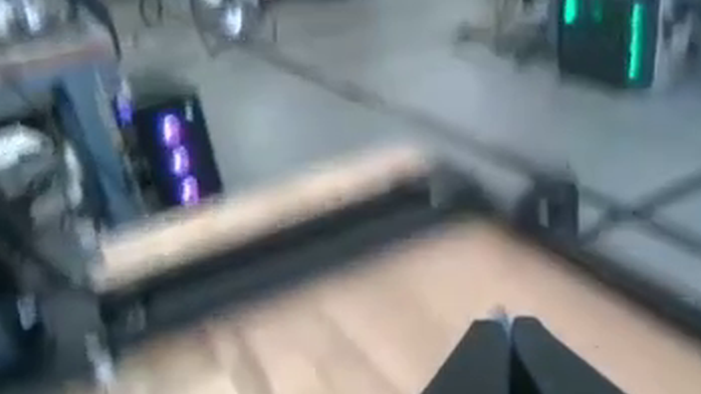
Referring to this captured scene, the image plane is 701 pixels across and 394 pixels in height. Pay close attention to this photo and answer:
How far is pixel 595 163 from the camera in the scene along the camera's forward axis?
103.33 inches

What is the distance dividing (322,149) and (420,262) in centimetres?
227.0

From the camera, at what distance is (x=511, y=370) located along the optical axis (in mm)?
83

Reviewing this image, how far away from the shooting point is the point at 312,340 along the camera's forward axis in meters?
0.450

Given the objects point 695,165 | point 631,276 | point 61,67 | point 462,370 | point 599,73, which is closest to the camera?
point 462,370

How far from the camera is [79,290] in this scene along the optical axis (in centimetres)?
49.4

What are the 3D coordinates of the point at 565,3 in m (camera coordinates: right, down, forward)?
(1.047, -0.939, 3.141)

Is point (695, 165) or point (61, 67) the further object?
point (695, 165)

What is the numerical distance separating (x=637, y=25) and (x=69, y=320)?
2984 millimetres

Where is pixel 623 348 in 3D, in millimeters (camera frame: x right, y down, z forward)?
(172, 95, 385)

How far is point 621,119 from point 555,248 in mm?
2722

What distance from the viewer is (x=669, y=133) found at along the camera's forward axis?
9.150 ft

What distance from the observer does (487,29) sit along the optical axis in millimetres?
4059

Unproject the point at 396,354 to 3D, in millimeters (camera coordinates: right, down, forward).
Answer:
(31, 103, 420)

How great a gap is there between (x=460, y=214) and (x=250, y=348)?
22.5 cm

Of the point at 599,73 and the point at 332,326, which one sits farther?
the point at 599,73

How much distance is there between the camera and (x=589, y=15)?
3062 millimetres

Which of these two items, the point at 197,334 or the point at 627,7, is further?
the point at 627,7

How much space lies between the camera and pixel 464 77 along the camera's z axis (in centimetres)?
352.8

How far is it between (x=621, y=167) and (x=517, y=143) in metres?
0.467

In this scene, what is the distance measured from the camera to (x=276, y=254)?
1.783ft

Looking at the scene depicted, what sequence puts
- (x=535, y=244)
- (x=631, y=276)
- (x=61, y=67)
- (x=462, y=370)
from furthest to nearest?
1. (x=61, y=67)
2. (x=535, y=244)
3. (x=631, y=276)
4. (x=462, y=370)

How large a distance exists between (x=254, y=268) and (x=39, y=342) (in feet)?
0.505
